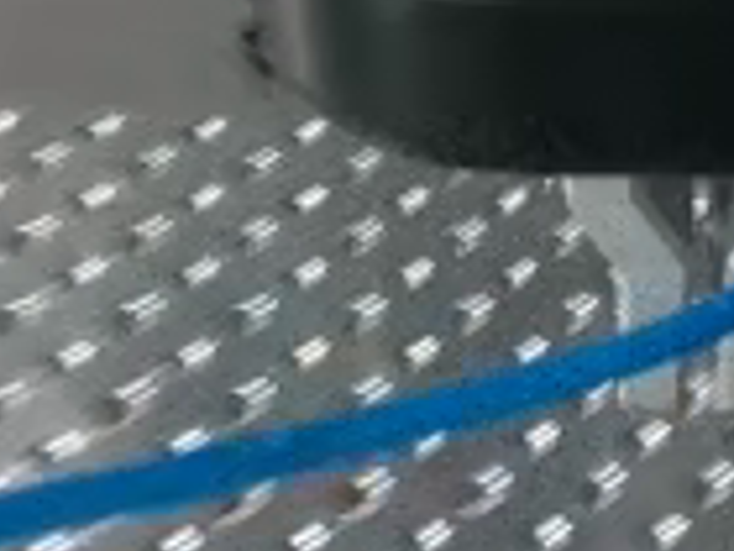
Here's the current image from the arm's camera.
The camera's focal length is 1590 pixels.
Query: How far back from the lens is the spot at column 107, row 301 (cm)?
Result: 29.7
Query: depth of the spot at column 311, row 123
(in cm)
Result: 33.3
Query: How far into the scene is the spot at column 201, row 2, counting from the camera (cm)?
Result: 35.8
Query: At what distance from the camera does the spot at column 631, row 495 appear (cm)?
Result: 26.8
